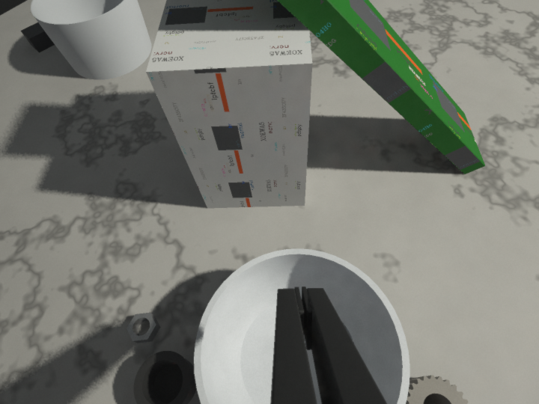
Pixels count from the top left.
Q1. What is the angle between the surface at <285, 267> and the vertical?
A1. ~9°.

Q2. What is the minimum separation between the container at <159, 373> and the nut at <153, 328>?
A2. ~14 mm.

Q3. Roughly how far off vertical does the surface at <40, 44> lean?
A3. ~0°.

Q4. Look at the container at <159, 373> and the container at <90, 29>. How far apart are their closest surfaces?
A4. ~277 mm.

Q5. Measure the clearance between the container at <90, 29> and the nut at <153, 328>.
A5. ~248 mm.

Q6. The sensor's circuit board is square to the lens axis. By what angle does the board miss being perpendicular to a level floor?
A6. ~59°.

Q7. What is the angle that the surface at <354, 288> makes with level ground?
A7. ~81°.

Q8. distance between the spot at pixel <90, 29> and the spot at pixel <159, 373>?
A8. ~288 mm.

